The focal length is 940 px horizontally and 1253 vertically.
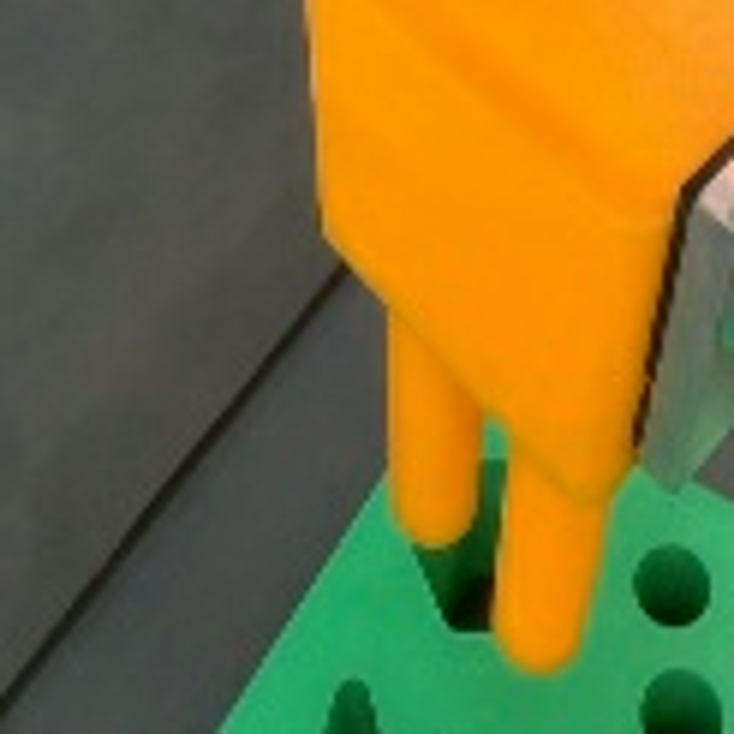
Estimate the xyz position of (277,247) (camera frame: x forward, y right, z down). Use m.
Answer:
(0.414, -0.038, -0.038)

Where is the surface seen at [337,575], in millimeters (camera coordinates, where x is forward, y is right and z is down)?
(288, -9, 48)

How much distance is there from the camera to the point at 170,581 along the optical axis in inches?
14.20

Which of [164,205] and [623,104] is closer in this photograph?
[623,104]

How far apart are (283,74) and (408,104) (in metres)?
0.298

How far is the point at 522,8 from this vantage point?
0.446ft

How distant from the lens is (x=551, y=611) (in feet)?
0.568

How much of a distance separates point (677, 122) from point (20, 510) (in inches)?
11.46

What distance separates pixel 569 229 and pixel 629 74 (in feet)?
0.065

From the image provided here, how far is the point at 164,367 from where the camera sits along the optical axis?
38.4cm

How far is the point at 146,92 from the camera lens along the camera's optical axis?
1.297ft

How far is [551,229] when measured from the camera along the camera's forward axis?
0.412 ft

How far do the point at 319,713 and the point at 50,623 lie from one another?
0.135m

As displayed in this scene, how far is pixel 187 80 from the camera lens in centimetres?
40.4

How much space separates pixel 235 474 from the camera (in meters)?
0.383

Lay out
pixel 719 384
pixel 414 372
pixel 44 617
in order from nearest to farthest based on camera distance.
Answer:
pixel 719 384 < pixel 414 372 < pixel 44 617

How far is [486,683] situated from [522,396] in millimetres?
132

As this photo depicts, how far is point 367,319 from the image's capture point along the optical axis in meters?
0.417

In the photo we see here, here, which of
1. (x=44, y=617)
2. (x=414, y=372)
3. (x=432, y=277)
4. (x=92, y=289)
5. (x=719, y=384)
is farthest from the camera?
(x=92, y=289)

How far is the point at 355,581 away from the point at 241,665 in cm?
7.2

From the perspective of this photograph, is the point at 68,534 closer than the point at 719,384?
No

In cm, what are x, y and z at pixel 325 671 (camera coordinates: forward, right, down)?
(27.1, -1.2, 6.6)
